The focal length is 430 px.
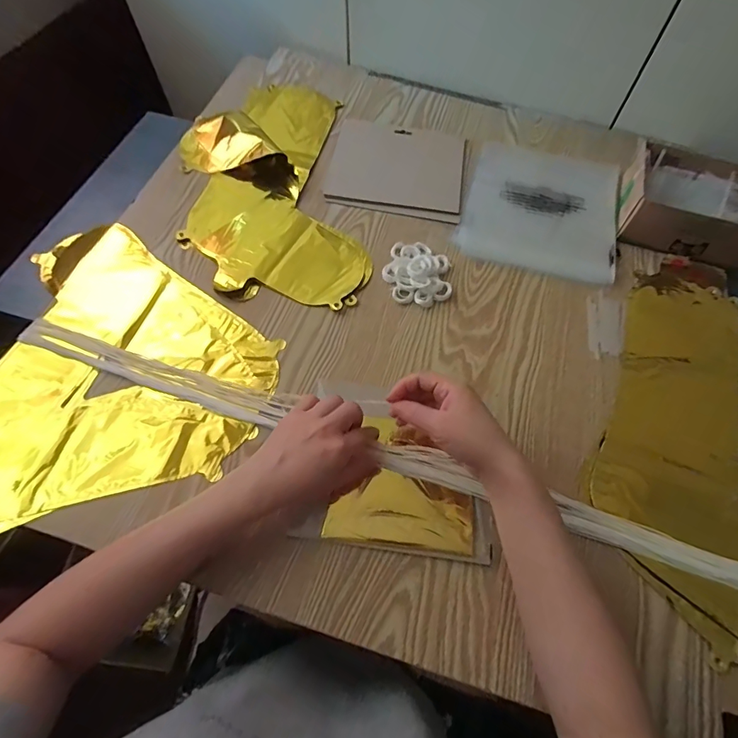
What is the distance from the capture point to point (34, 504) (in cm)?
42.3

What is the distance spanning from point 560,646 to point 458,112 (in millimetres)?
744

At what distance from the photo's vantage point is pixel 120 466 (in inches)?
17.42

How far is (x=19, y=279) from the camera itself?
0.560 metres

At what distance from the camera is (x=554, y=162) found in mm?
646

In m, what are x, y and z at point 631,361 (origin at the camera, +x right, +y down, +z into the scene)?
(0.313, -0.009, 0.500)

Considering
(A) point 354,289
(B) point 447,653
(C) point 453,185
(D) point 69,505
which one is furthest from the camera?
(C) point 453,185

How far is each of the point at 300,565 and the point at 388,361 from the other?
0.752 ft

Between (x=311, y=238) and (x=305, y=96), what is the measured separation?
1.022ft

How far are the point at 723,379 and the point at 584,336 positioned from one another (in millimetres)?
154

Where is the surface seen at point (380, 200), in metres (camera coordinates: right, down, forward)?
(0.018, -0.245, 0.619)

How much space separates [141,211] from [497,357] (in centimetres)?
50.9

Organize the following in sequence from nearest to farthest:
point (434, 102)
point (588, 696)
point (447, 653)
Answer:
1. point (588, 696)
2. point (447, 653)
3. point (434, 102)

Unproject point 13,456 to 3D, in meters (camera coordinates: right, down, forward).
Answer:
(-0.351, 0.086, 0.444)

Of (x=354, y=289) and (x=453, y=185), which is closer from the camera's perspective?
(x=354, y=289)

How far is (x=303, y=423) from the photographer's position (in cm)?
39.1

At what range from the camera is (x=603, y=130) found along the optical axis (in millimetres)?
696

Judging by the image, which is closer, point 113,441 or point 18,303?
point 113,441

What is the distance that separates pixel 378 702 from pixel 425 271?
432 mm

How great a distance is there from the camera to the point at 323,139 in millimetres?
667

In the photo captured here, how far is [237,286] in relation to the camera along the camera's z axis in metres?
0.534

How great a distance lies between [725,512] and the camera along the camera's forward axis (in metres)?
0.429
